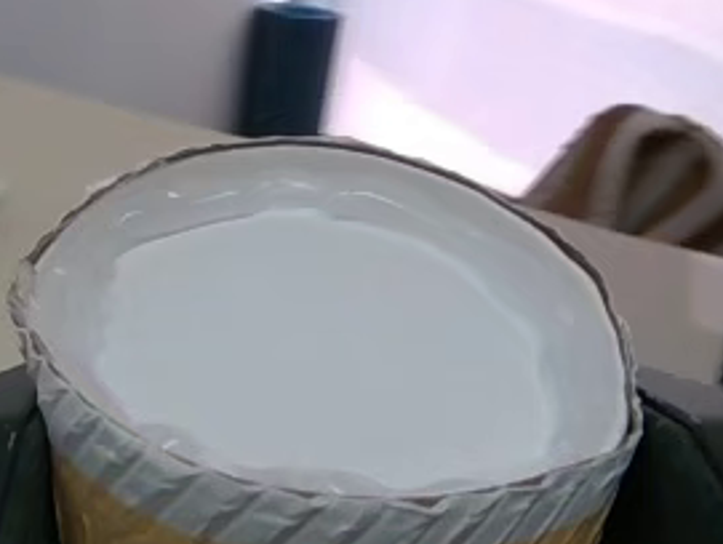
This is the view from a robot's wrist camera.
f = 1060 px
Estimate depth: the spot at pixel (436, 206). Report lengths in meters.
Around 0.107 meters.

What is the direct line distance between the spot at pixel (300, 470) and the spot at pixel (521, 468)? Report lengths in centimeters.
Around 1.6 centimeters.

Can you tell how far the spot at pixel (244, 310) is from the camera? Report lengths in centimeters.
Around 8.6 centimeters.

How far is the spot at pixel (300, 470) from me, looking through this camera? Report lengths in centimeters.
Around 6.9 centimeters.

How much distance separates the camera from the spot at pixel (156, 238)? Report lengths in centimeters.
Around 9.4 centimeters.

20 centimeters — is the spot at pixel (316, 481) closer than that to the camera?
Yes.

